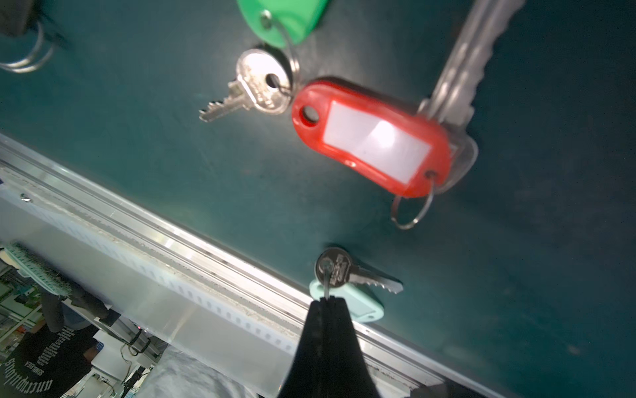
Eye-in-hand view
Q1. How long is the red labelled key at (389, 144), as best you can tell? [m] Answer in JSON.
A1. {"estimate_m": 0.051}

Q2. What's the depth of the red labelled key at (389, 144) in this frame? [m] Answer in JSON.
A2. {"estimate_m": 0.066}

